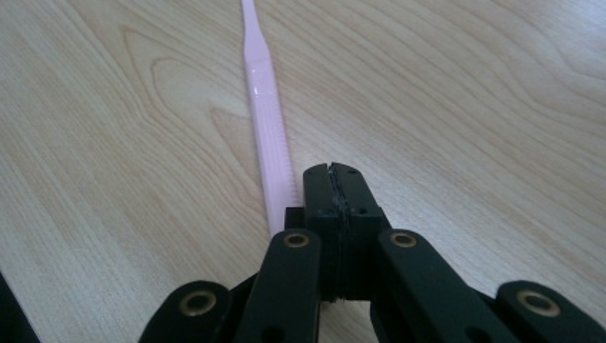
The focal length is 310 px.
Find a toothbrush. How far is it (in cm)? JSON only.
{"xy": [280, 193], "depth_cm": 12.1}
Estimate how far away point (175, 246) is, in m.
0.118
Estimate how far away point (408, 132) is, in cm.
13.0
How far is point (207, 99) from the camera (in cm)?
14.1
